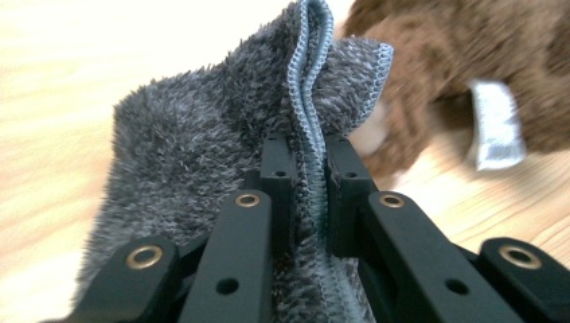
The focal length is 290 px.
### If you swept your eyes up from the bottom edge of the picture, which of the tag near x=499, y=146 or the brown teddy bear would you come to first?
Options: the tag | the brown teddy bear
the tag

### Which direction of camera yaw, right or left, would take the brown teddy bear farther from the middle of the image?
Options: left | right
left

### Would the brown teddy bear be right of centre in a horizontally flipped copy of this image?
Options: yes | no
no

